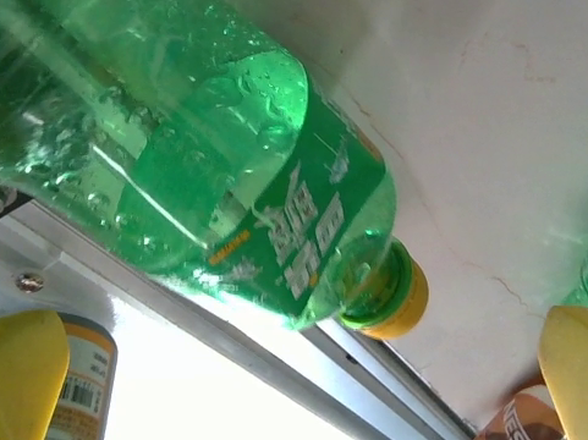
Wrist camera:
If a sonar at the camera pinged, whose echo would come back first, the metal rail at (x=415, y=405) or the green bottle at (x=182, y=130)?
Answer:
the green bottle
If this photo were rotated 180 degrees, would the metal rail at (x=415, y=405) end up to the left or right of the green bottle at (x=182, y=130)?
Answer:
left
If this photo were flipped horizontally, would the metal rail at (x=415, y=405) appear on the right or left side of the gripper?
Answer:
left
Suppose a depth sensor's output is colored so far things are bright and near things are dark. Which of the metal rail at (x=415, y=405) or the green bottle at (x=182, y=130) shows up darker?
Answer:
the green bottle
